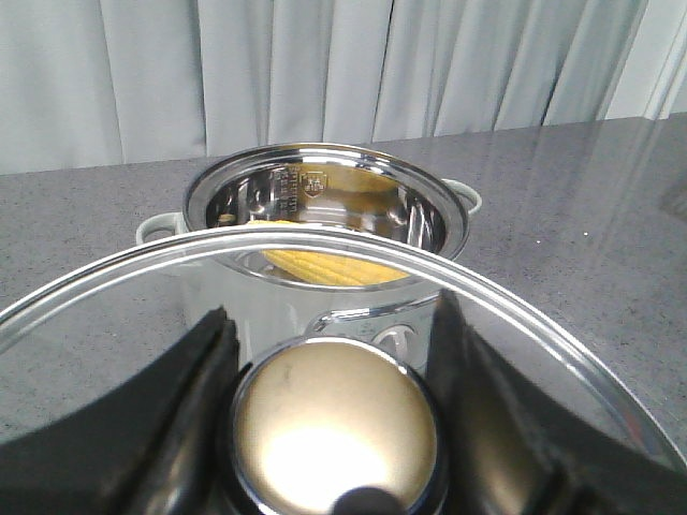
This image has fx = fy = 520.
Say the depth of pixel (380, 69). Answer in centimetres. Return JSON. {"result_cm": 83.8}
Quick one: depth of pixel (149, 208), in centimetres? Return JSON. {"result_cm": 66.0}
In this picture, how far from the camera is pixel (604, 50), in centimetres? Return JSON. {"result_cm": 102.1}
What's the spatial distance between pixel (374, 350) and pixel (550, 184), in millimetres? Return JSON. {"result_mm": 797}
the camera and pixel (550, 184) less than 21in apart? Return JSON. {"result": false}
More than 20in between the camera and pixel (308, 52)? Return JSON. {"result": true}
